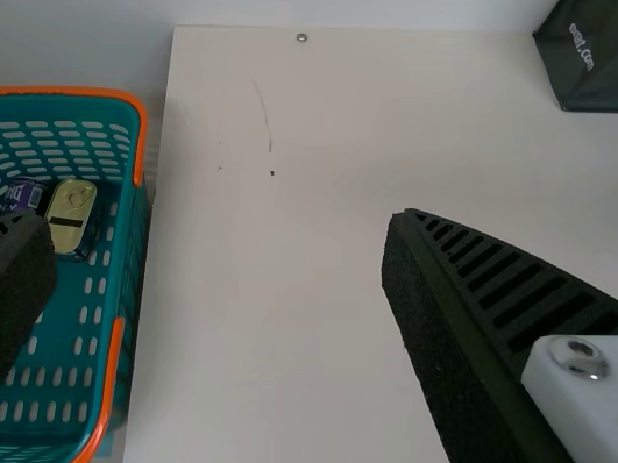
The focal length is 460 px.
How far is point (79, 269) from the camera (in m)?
0.589
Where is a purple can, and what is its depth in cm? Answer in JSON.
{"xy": [25, 192], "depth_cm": 58.2}
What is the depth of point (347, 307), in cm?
44.1
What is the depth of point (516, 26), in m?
0.611
